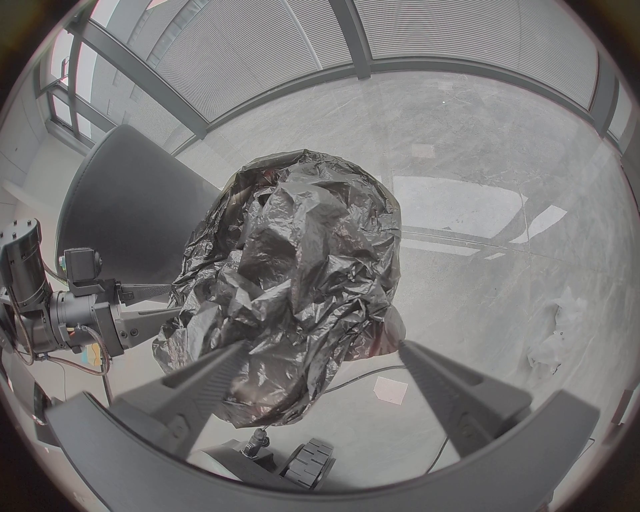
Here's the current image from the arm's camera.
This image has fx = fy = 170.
what is distance between the spot at x=247, y=141 and the spot at x=404, y=285
[inches] No need to be exact. Leave out the unit.
Answer:
39
what is distance between the spot at x=382, y=375 and the spot at x=262, y=105
[inches] No need to be exact. Leave out the unit.
Answer:
59
what is distance between the spot at x=225, y=148 and the spot at x=391, y=132
[inches] No need to be exact. Leave out the unit.
Answer:
38
What is the distance between the camera and the spot at x=247, y=141 (inches)? No need to be exact. Leave out the unit.
Answer:
31
Need the farther of the spot at x=391, y=132 and the spot at x=262, y=105 from the camera.
Answer:
spot at x=262, y=105
How far away from the viewer does the spot at x=404, y=285 sit (inches)? No need to be exact. Leave out the unit.
Answer:
13
How far into the scene is the spot at x=225, y=148, counting from the camera (inches)? No need to be exact. Leave out the unit.
Answer:
35
How far from the camera would you say the spot at x=267, y=130 is (inches)? No need to be exact. Leave out the unit.
Answer:
29
